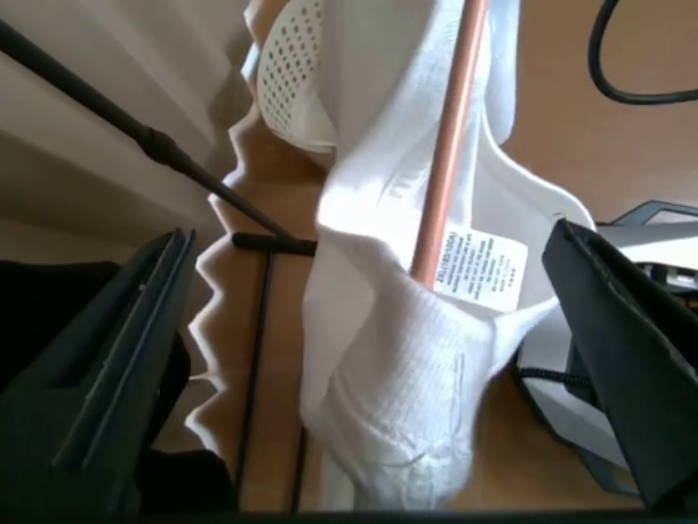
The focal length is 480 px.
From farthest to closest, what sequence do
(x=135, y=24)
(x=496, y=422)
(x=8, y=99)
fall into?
(x=496, y=422)
(x=135, y=24)
(x=8, y=99)

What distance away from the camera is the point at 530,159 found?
1320mm

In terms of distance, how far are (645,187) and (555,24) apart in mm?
526

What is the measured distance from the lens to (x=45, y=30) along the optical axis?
62.9 cm

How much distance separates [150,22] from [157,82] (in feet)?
0.346

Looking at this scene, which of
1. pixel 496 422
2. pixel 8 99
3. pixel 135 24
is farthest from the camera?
pixel 496 422

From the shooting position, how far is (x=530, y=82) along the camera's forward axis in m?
1.349

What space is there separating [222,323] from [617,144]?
3.917 feet

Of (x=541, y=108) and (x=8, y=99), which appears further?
(x=541, y=108)

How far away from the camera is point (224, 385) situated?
51.68 inches

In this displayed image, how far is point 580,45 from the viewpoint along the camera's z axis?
4.386 ft

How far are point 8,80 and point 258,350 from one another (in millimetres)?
877

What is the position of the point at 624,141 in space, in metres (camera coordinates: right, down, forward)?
(0.743, -0.325, 1.290)

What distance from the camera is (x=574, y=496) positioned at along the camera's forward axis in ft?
3.857

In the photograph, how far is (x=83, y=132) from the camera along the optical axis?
2.495 feet

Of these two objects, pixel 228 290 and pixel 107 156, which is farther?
pixel 228 290

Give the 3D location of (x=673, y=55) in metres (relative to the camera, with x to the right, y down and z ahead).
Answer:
(0.853, -0.543, 1.256)

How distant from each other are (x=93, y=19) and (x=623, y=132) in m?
1.275

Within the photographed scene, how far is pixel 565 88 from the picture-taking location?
1332 millimetres

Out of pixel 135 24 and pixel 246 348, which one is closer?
pixel 135 24

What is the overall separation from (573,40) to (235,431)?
144.0 centimetres

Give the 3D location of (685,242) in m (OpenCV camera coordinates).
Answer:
(0.644, -0.038, 0.917)

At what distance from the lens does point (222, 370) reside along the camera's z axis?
131.9 cm
